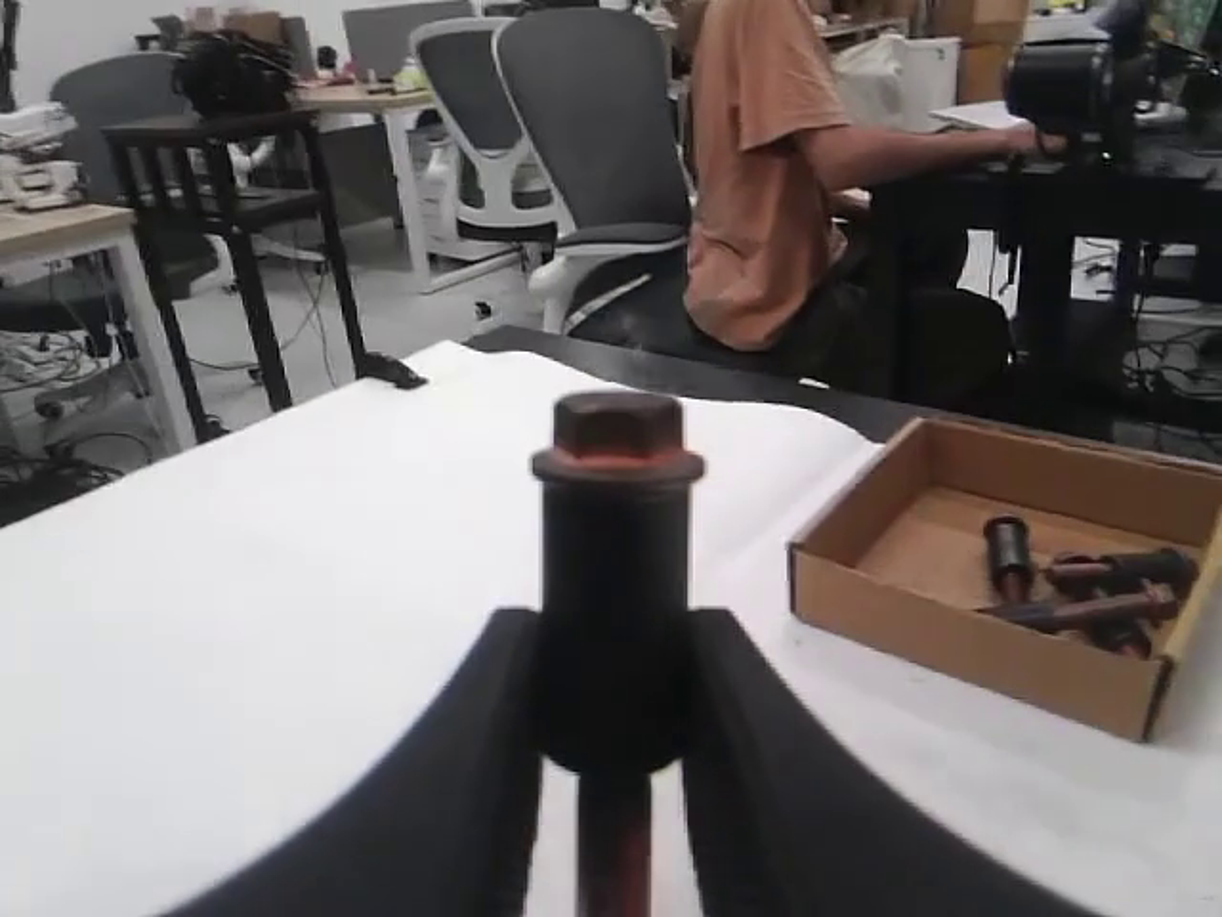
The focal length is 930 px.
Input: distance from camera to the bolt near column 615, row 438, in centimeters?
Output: About 11.0 cm.
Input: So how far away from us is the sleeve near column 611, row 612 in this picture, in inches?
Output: About 4.2 in.
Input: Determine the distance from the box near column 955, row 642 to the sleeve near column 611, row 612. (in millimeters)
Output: About 316 mm.
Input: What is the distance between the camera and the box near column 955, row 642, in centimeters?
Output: About 38.0 cm.
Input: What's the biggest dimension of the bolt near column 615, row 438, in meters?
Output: About 0.015 m.
